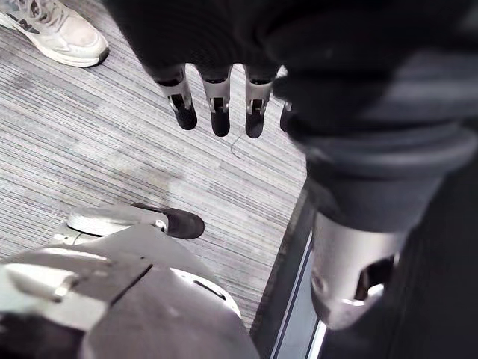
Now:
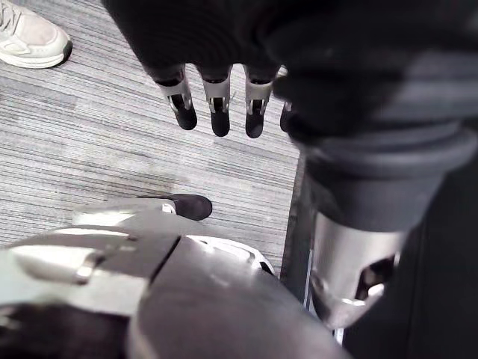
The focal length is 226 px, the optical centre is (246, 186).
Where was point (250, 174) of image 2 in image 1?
[248, 204]
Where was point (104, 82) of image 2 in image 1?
[131, 91]
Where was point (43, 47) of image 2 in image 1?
[82, 48]
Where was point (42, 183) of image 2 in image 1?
[47, 172]
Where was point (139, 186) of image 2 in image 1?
[138, 193]
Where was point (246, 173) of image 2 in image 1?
[244, 201]
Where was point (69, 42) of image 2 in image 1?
[107, 48]
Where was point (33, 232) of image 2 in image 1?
[25, 218]
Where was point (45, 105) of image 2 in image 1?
[70, 100]
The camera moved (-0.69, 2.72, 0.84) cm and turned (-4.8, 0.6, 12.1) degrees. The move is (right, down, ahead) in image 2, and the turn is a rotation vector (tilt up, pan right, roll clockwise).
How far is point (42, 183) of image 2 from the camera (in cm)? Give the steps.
Match in image 1: (47, 172)
Lens distortion: small
With the camera's turn undone = (47, 172) rotated by (4.8, -0.6, -12.1) degrees = (42, 196)
Shift in y = 196 − 183 = 13 px
Pixels from centre = 196 − 186 = 10 px
Depth = (focal length × move down − pixels from centre × move ahead) / shift = (226 × 2.72 − 10 × 0.84) / 13 = (614.72 − 8.4) / 13 = 606.32 / 13 = 46.6 cm
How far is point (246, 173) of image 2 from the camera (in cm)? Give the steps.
Match in image 1: (244, 201)
Lens distortion: small
With the camera's turn undone = (244, 201) rotated by (4.8, -0.6, -12.1) degrees = (243, 183)
Shift in y = 183 − 173 = 10 px
Pixels from centre = 183 − 186 = -3 px
Depth = (focal length × move down − pixels from centre × move ahead) / shift = (226 × 2.72 − (-3) × 0.84) / 10 = (614.72 − (-2.52)) / 10 = 617.24 / 10 = 61.7 cm
